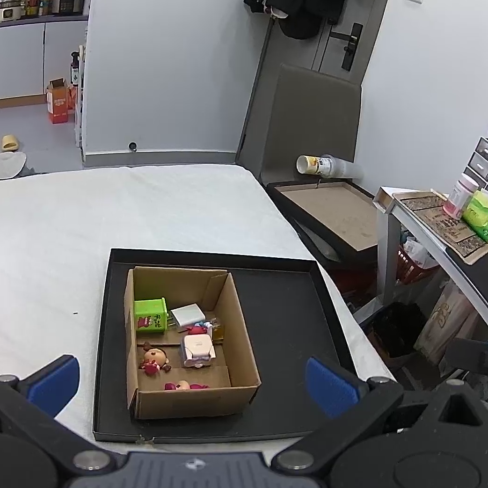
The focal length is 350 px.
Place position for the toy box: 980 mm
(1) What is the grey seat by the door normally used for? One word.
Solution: Sitting
(2) Work out how far the pale square toy at <197, 351> is from the camera's viewpoint. In millimeters, please. A rough figure will do. Tell me briefly.
Solution: Approximately 479 millimeters.
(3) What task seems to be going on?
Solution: Handling small toys in a box
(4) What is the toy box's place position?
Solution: The place position for the toy box is 980 mm.
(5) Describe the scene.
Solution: An open cardboard box holding small toys and a bright green item sits in a black tray on a white-covered table. Two blue-tipped gripper fingers reach in from the bottom of the view. Behind the table are a grey chair, a door and a cluttered side table.
